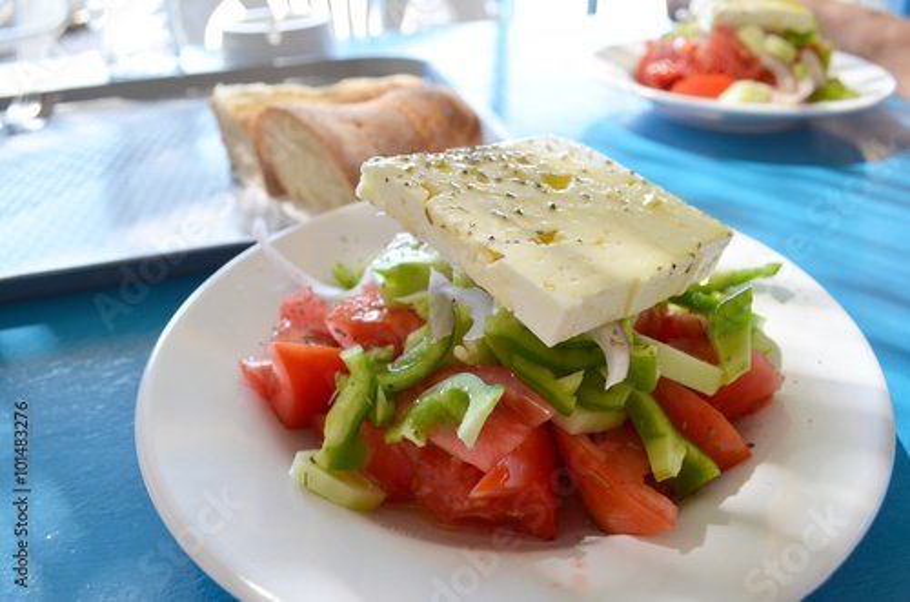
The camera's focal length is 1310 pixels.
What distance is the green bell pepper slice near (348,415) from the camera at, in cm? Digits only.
43.7
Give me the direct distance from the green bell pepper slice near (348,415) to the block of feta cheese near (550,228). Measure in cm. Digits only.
9.4
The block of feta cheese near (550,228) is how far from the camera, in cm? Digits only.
45.1
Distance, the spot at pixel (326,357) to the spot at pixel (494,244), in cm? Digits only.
7.6
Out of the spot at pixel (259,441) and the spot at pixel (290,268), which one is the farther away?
spot at pixel (290,268)
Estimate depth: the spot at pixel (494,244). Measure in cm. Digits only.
43.7
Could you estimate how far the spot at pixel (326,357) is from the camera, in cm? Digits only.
46.6
